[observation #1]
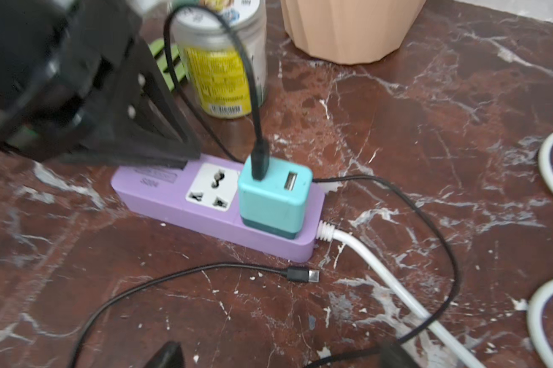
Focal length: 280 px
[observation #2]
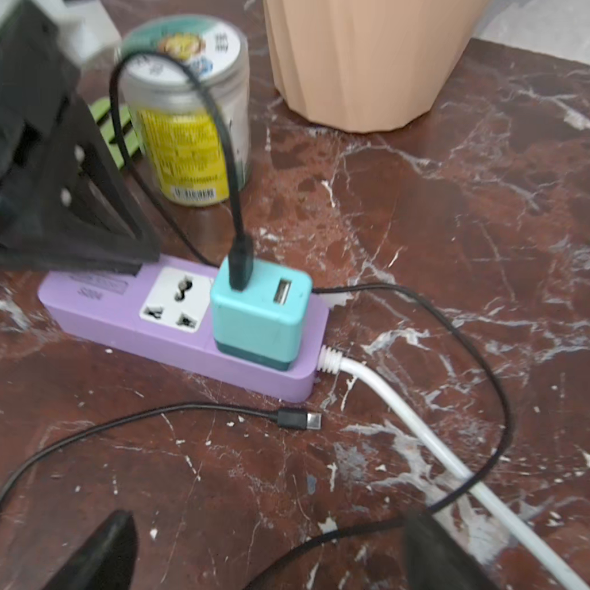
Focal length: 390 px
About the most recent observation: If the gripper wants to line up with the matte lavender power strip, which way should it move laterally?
left
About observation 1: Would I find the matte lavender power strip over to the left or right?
left
